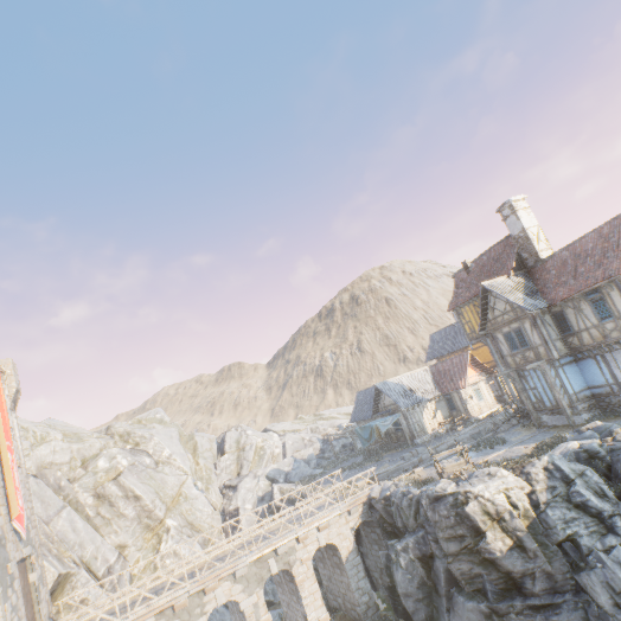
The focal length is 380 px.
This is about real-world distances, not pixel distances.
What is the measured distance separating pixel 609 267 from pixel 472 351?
71.2ft

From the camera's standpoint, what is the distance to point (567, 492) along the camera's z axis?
15.8 m

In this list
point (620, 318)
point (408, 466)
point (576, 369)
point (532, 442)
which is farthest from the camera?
point (408, 466)

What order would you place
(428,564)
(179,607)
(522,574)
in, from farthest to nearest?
(428,564) → (179,607) → (522,574)

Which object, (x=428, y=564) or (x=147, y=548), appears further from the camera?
(x=147, y=548)

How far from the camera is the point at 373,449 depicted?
36.1 metres

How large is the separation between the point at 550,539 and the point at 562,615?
2638mm

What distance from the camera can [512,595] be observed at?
15468 mm

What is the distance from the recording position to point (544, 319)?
23466 millimetres

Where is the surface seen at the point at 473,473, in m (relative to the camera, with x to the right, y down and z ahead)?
(7.89, 8.00, 18.17)

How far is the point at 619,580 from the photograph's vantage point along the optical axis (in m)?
13.3

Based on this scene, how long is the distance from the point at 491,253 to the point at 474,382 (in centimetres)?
1368

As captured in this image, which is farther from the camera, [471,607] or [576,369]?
[576,369]

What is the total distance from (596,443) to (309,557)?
1527cm

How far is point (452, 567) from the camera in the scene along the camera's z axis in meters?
17.0

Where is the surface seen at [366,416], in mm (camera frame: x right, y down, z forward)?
(6027, 11664, 40456)

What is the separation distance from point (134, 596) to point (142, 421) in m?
25.4

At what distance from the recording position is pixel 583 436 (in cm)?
1865

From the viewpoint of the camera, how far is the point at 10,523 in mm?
15631

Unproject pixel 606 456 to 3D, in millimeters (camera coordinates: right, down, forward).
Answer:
(12963, 6523, 16683)

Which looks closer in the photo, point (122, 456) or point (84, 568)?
point (84, 568)

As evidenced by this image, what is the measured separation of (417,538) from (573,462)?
8112 millimetres

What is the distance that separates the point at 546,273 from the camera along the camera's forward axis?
81.4ft
